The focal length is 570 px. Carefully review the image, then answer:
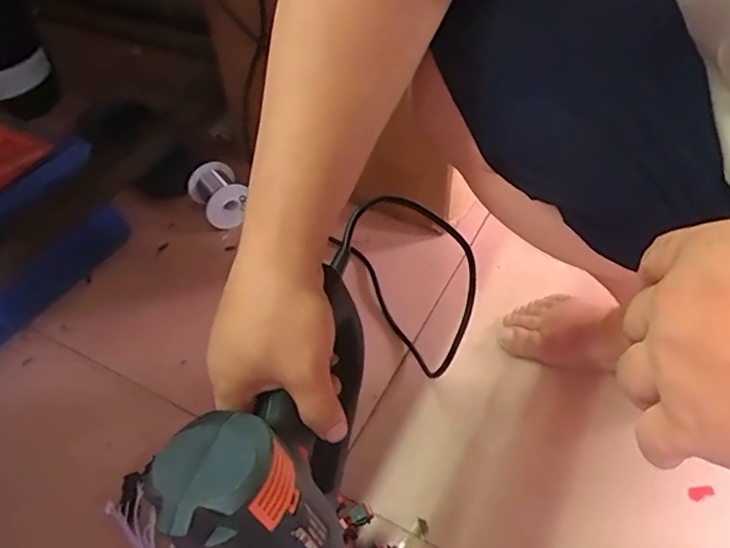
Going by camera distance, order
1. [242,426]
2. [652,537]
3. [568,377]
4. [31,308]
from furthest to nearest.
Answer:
1. [31,308]
2. [568,377]
3. [652,537]
4. [242,426]

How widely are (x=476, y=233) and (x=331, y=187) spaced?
448mm

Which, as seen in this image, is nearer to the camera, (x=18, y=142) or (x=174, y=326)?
(x=18, y=142)

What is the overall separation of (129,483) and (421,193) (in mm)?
428

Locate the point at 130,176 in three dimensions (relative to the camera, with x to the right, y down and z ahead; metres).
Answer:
(-0.295, -0.123, 0.718)

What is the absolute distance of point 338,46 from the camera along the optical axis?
31.0cm

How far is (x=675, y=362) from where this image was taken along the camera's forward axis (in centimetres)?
17.7

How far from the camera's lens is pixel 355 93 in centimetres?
32.3

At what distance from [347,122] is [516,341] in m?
0.367

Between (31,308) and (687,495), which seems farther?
(31,308)

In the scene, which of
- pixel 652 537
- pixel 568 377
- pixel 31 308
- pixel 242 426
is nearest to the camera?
pixel 242 426

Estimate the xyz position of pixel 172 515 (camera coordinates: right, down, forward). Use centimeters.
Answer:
(-9.2, 11.5, 27.1)

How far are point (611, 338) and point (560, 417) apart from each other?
0.303 feet

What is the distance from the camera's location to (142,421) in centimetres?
62.0

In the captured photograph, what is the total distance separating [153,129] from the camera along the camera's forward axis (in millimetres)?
749

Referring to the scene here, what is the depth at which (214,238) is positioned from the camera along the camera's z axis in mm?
761

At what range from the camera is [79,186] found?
668 millimetres

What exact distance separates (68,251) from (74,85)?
0.502m

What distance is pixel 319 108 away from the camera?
314mm

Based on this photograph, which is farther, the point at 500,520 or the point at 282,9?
the point at 500,520

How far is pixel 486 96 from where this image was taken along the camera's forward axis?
363 millimetres

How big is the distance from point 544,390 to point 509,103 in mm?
329

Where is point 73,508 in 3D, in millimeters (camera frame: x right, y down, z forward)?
(-310, 250, 608)
